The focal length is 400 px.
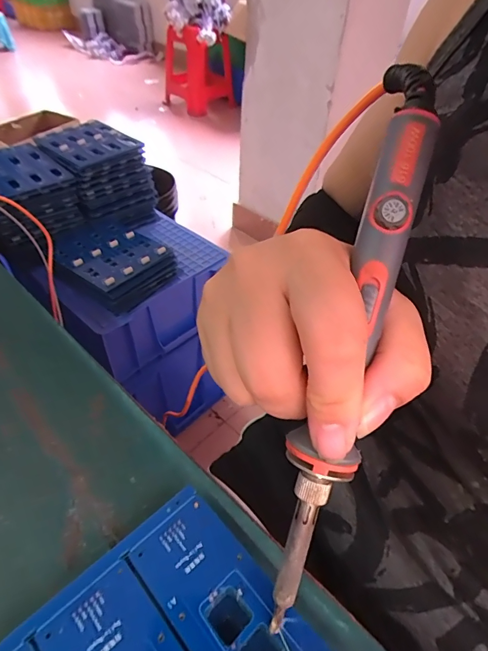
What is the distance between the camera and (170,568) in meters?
0.166

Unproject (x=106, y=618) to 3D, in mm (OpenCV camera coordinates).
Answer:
(-53, 113, 153)

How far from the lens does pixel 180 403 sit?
1030 mm

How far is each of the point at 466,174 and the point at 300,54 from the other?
1351 millimetres

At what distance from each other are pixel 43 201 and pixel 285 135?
0.969 m

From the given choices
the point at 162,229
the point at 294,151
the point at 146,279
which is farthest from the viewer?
the point at 294,151

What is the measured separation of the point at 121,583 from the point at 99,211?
2.775 feet

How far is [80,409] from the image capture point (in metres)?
0.236

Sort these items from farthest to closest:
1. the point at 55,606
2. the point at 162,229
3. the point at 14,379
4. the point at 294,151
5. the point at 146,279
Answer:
the point at 294,151 → the point at 162,229 → the point at 146,279 → the point at 14,379 → the point at 55,606

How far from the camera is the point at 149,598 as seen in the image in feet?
0.519

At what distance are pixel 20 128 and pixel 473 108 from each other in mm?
1997

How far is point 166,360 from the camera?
35.40 inches

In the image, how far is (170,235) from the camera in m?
0.960

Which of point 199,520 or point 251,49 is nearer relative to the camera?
point 199,520

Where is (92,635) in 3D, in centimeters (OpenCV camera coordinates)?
(-5.7, 11.7, 14.9)

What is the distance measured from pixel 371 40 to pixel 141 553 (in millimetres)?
1586

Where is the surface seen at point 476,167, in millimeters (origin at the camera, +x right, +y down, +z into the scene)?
(93, -63, 158)

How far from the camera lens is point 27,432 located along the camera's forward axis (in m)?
0.225

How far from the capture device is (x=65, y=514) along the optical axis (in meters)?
0.195

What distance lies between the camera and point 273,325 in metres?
0.132

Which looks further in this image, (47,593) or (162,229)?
(162,229)

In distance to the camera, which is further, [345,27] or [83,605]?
[345,27]

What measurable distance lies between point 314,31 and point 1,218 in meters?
1.037
